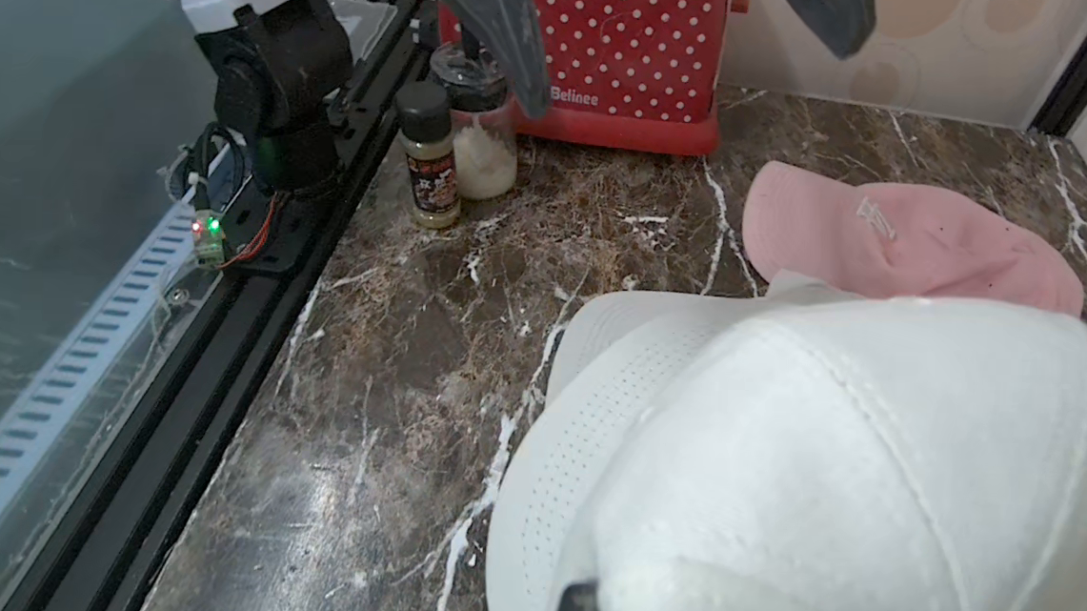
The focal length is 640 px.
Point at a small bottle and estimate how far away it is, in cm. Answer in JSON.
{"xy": [422, 103], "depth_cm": 45.4}
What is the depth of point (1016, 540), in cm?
8.4
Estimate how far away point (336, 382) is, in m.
0.426
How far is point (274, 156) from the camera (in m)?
0.488
